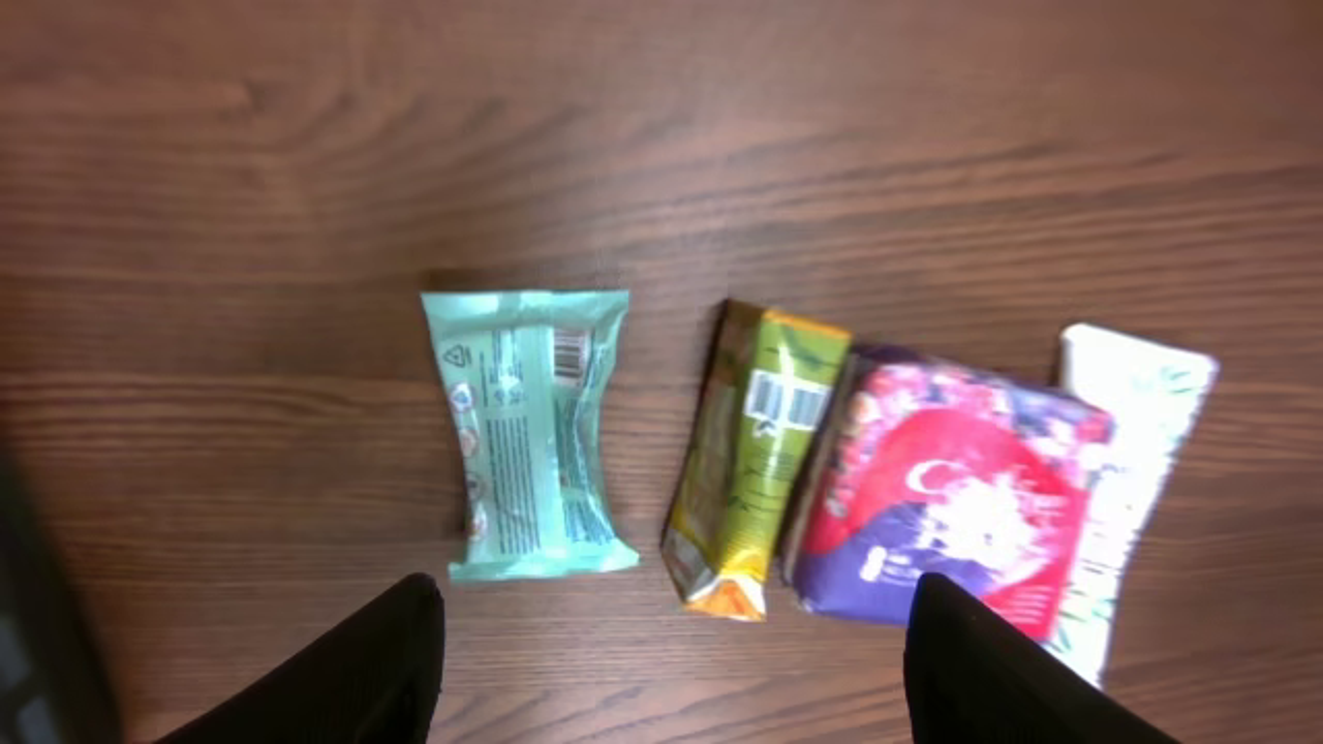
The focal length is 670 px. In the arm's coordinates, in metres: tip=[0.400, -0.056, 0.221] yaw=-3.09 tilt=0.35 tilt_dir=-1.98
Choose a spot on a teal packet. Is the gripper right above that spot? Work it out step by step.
Teal packet: pixel (521, 342)
Where the gripper would land: (587, 388)
Error right in the picture ≈ -0.028 m
Error up in the picture ≈ 0.019 m
Picture right, in the arm's axes = (cos(yaw), sin(yaw)) = (cos(-3.09), sin(-3.09)) = (-0.999, -0.052)
Picture up, in the arm's axes = (-sin(yaw), cos(yaw)) = (0.052, -0.999)
Move = error right * picture right + error up * picture up = -0.028 * (-0.999, -0.052) + 0.019 * (0.052, -0.999) = (0.029, -0.018) m
Goal = tip + move = (0.400, -0.056) + (0.029, -0.018) = (0.429, -0.074) m
Length of the move = sqrt(0.029^2 + (-0.018)^2) = 0.034 m
Lined up (within 0.02 m)? 0.034 >= 0.02, so no
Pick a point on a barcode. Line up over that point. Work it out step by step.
Barcode: pixel (788, 399)
Where the gripper would land: (587, 388)
Error right in the picture ≈ 0.077 m
Error up in the picture ≈ 0.000 m
Picture right, in the arm's axes = (cos(yaw), sin(yaw)) = (cos(-3.09), sin(-3.09)) = (-0.999, -0.052)
Picture up, in the arm's axes = (-sin(yaw), cos(yaw)) = (0.052, -0.999)
Move = error right * picture right + error up * picture up = 0.077 * (-0.999, -0.052) + 0.000 * (0.052, -0.999) = (-0.077, -0.004) m
Goal = tip + move = (0.400, -0.056) + (-0.077, -0.004) = (0.323, -0.060) m
Length of the move = sqrt((-0.077)^2 + (-0.004)^2) = 0.077 m
Lined up already (within 0.02 m)? 0.077 >= 0.02, so no
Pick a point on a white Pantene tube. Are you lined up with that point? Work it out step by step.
White Pantene tube: pixel (1146, 381)
Where the gripper would land: (587, 388)
Error right in the picture ≈ 0.283 m
Error up in the picture ≈ -0.001 m
Picture right, in the arm's axes = (cos(yaw), sin(yaw)) = (cos(-3.09), sin(-3.09)) = (-0.999, -0.052)
Picture up, in the arm's axes = (-sin(yaw), cos(yaw)) = (0.052, -0.999)
Move = error right * picture right + error up * picture up = 0.283 * (-0.999, -0.052) + (-0.001) * (0.052, -0.999) = (-0.283, -0.014) m
Goal = tip + move = (0.400, -0.056) + (-0.283, -0.014) = (0.117, -0.070) m
Length of the move = sqrt((-0.283)^2 + (-0.014)^2) = 0.283 m
Lined up (within 0.02 m)? 0.283 >= 0.02, so no
